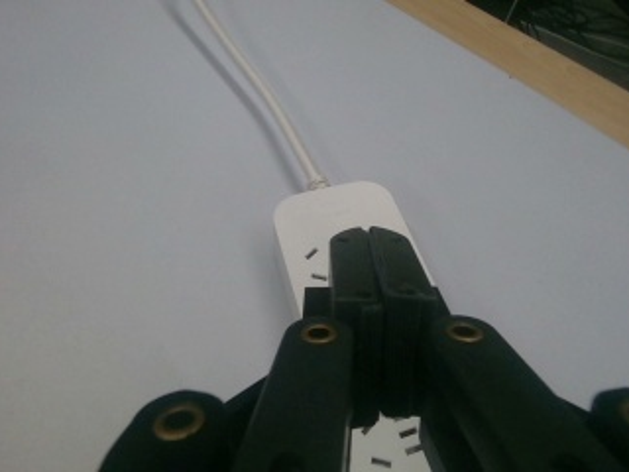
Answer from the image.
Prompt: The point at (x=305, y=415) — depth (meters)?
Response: 0.055 m

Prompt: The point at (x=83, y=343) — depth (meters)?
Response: 0.213 m

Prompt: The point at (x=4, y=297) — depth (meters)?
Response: 0.225 m

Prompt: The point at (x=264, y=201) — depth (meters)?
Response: 0.263 m

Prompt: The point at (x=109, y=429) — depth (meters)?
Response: 0.192 m

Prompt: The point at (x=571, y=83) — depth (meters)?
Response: 0.332 m

